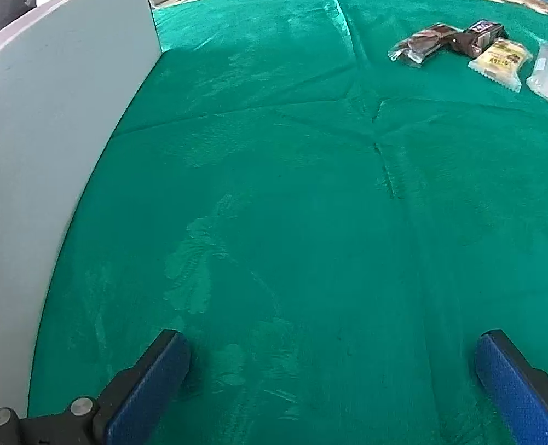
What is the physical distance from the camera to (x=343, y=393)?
97 mm

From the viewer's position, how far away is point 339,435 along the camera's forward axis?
88 mm

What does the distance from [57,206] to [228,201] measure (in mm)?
94

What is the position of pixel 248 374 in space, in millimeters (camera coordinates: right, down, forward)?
(-10, 50, 105)

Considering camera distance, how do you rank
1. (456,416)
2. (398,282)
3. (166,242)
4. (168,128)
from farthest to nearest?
(168,128)
(166,242)
(398,282)
(456,416)

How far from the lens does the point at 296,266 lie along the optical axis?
12.8 cm

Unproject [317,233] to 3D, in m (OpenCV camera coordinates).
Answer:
(0.017, 0.004, 0.136)

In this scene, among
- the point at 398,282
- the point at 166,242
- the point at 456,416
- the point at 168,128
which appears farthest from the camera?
the point at 168,128

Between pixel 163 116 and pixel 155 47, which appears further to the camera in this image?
pixel 155 47

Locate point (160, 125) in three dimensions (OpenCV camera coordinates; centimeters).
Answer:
(-7.4, -6.1, 20.2)

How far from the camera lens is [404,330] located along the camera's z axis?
0.106 metres

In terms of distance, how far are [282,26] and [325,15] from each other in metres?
0.053

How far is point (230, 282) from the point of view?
0.128 m

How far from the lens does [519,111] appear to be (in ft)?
0.573

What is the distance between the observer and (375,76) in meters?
0.208

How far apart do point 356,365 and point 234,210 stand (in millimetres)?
84

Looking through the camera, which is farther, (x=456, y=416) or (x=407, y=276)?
(x=407, y=276)

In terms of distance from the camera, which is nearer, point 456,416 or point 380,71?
point 456,416

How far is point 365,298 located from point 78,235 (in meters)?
0.143

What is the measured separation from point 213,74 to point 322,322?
0.202 metres

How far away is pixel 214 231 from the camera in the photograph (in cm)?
14.4

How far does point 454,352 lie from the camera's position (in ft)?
0.319

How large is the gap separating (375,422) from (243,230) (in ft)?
0.297
